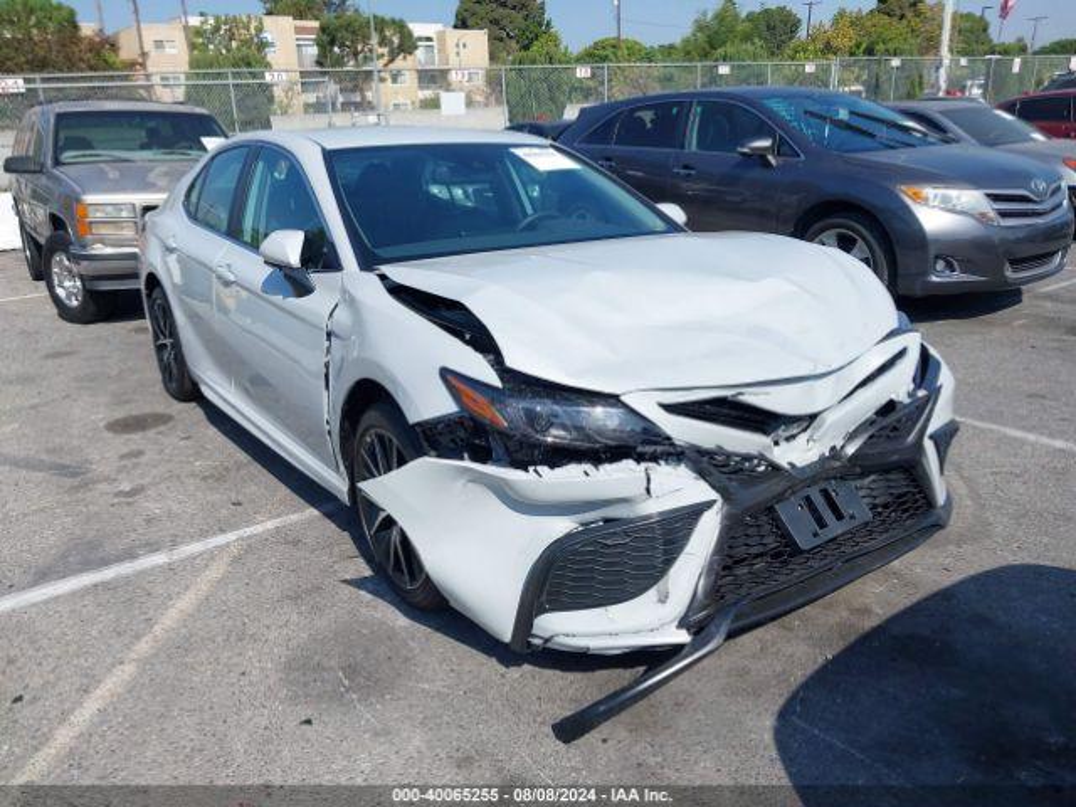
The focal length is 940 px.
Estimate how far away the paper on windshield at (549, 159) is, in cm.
444.9
